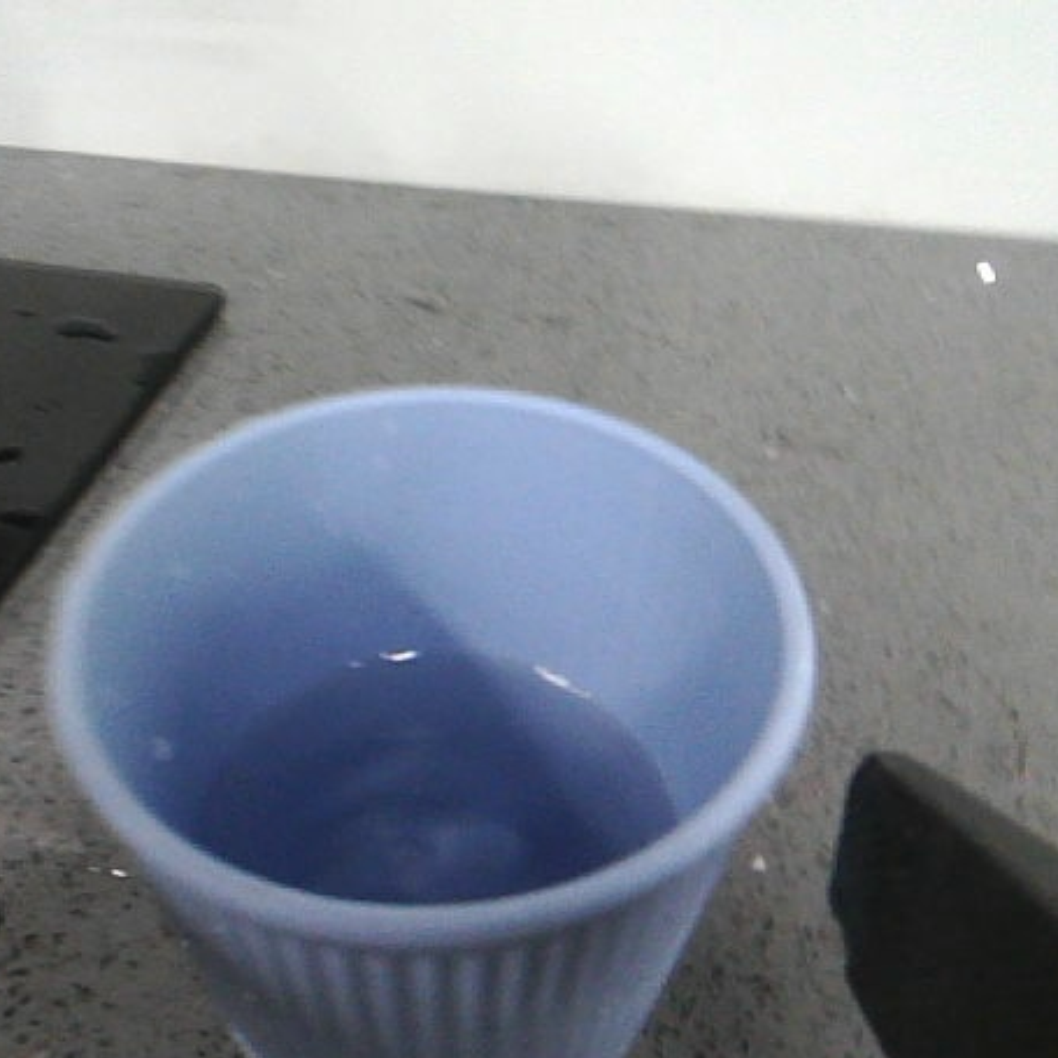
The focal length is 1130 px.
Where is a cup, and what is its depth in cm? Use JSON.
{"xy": [408, 522], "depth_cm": 17.1}
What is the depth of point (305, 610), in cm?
16.9
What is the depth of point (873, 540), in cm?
30.1
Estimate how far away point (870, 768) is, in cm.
11.1
